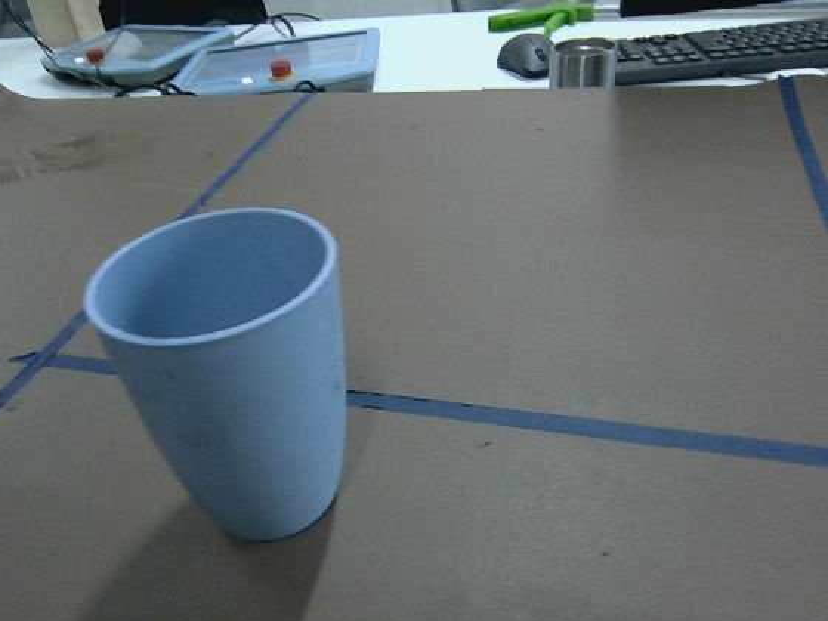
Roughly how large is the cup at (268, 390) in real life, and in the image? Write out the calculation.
Actual size ≈ 11.8 cm
Edge pixels: (180, 221), (329, 505)
Size in pixels = √((329 − 180)² + (505 − 221)²) = 321 px
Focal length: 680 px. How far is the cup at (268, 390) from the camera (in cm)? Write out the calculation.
Distance from the camera = focal length × actual size / size in pixels = 680 × 11.8 / 321 = 25.0 cm
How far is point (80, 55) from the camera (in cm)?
118.9
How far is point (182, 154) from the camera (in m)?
0.579
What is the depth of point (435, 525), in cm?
25.6
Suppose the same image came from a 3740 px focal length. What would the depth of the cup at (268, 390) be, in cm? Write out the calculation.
Distance from the camera = focal length × actual size / size in pixels = 3740 × 11.8 / 321 = 137.5 cm
